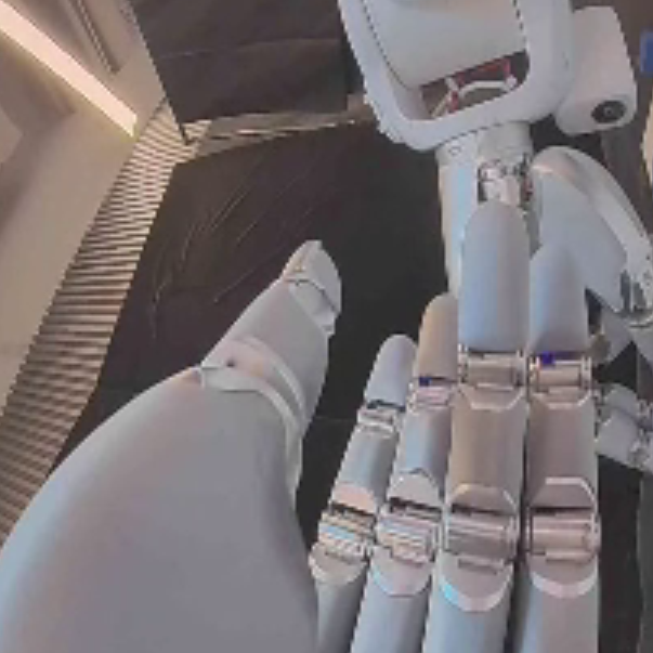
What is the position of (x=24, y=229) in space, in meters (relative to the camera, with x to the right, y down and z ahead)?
(-1.337, -0.410, 1.701)

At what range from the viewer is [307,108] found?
4.461 ft

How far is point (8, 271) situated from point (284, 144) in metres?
1.27

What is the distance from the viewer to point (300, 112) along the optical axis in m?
1.37

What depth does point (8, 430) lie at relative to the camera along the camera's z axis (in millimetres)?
1199

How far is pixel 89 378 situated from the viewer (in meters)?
1.16

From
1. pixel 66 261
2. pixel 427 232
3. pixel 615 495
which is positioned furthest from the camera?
pixel 66 261

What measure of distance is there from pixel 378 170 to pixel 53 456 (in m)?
1.10

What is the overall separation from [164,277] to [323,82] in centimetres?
66.5

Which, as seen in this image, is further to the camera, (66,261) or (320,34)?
(66,261)

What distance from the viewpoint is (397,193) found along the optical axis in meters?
1.09

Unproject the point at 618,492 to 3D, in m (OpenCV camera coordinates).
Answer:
(0.487, 0.192, 0.625)

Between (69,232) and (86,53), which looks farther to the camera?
(86,53)

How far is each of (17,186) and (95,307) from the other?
98.3cm

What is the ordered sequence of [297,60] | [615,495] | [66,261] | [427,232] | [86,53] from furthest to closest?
1. [86,53]
2. [66,261]
3. [297,60]
4. [427,232]
5. [615,495]

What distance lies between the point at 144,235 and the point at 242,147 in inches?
15.57

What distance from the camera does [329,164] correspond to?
122.8cm

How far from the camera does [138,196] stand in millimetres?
1536

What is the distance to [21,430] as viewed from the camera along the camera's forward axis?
1.17 meters

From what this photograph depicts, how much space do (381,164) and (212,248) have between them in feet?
1.62

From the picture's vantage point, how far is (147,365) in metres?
1.09

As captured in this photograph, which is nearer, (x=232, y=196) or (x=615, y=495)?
(x=615, y=495)

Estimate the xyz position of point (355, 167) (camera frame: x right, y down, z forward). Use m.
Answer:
(0.082, -0.345, 1.188)
